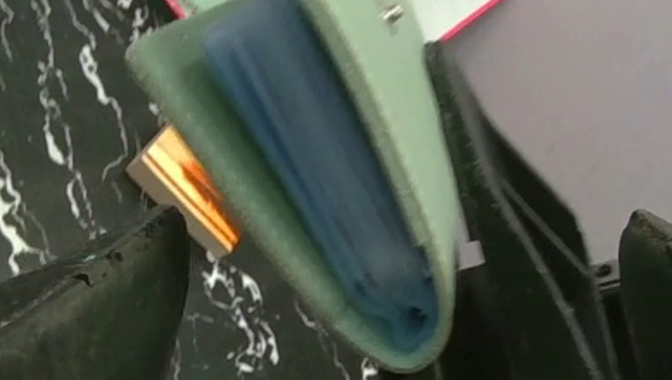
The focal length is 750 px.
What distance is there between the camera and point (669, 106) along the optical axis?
25.57 inches

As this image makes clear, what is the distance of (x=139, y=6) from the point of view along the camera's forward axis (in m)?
0.70

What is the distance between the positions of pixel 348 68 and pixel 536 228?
115mm

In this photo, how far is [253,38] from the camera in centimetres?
11.4

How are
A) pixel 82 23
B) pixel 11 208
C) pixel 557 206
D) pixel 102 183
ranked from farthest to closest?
1. pixel 82 23
2. pixel 102 183
3. pixel 11 208
4. pixel 557 206

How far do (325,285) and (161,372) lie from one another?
0.121ft

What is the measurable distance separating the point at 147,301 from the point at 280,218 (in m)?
0.03

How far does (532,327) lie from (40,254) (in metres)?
0.44

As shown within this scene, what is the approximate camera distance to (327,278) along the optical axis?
0.413 ft

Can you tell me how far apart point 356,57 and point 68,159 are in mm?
514

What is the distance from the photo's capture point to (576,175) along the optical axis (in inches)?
28.10

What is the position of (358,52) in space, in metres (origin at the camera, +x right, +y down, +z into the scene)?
(0.004, -0.021, 0.111)

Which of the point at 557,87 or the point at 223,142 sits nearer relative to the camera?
the point at 223,142

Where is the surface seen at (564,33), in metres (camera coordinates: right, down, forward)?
(0.222, -0.152, 0.699)

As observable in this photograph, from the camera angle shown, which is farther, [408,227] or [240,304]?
[240,304]

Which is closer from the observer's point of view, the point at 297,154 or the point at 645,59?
the point at 297,154

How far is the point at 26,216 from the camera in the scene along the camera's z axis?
0.54 meters

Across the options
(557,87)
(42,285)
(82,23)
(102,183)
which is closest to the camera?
(42,285)

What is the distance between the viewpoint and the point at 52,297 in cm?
10.2

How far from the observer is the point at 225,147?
118 mm

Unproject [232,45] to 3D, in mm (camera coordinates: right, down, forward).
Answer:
(-15, -22, 114)

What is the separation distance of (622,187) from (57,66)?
1.665ft

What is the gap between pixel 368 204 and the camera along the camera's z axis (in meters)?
0.12
